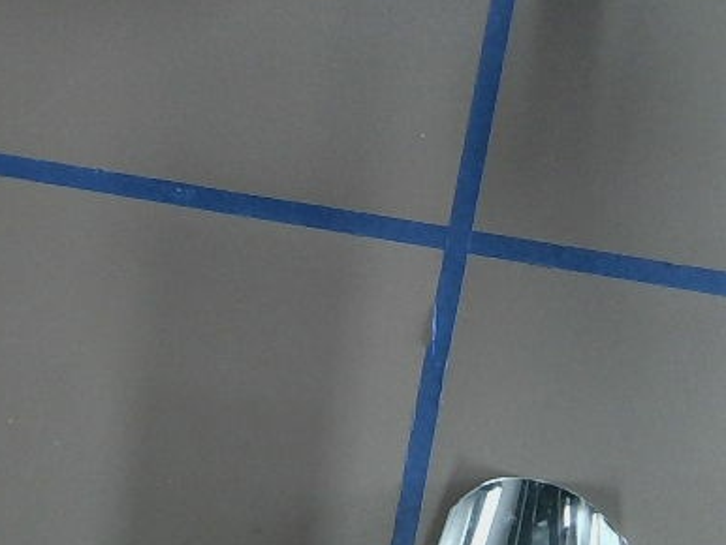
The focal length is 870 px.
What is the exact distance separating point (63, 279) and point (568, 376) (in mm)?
223

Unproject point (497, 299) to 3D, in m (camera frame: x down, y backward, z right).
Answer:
(0.012, -0.367, 0.056)

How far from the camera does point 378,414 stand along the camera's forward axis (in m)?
0.368

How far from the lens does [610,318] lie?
0.363 metres

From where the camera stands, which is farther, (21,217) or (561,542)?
(21,217)

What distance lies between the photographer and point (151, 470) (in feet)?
1.225

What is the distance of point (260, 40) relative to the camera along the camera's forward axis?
38.0 centimetres

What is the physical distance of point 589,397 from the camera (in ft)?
1.186

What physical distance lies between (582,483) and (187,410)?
170 mm

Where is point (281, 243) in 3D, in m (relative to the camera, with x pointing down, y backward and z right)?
(-0.012, -0.375, -0.035)

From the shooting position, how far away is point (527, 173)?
0.369 meters

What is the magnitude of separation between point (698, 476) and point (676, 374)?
1.68 inches

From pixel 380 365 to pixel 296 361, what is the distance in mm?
36

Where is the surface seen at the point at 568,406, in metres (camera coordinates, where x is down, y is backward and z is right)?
(0.056, -0.362, 0.086)

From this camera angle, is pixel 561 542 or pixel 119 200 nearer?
pixel 561 542

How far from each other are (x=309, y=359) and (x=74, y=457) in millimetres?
113

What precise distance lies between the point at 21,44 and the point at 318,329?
18.4 centimetres

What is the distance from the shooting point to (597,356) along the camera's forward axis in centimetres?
36.2

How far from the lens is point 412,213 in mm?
371

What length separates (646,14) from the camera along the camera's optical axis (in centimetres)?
36.9
